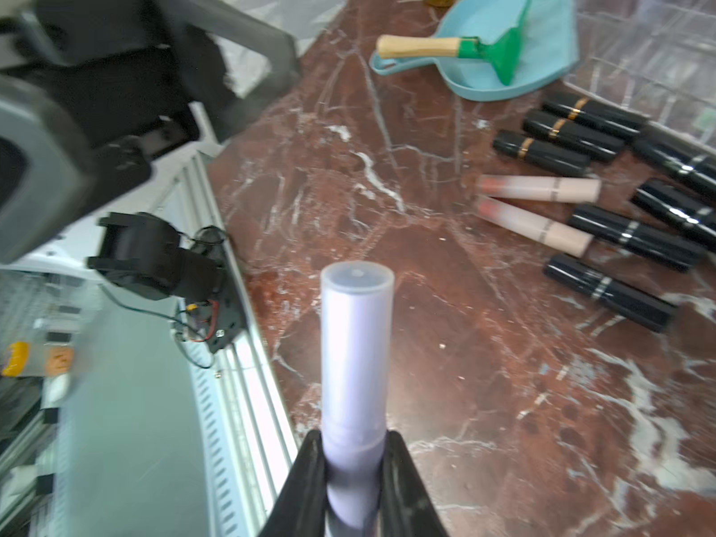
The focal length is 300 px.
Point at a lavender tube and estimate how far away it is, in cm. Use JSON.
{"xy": [356, 282], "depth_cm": 6.5}
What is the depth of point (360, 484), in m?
0.076
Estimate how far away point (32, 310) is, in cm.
62.0
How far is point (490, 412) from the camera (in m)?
0.240
